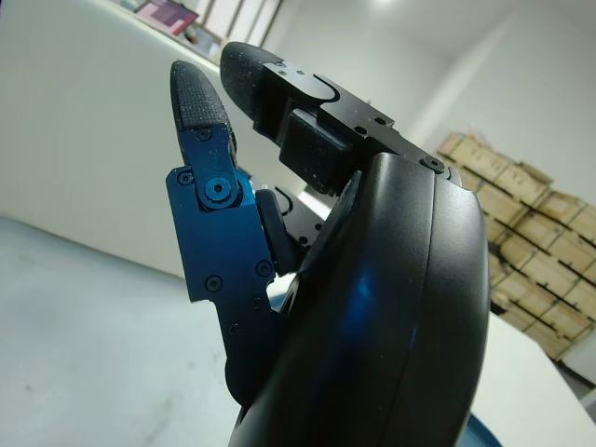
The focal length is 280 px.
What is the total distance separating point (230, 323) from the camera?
0.069 m

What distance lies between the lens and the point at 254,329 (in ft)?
0.225
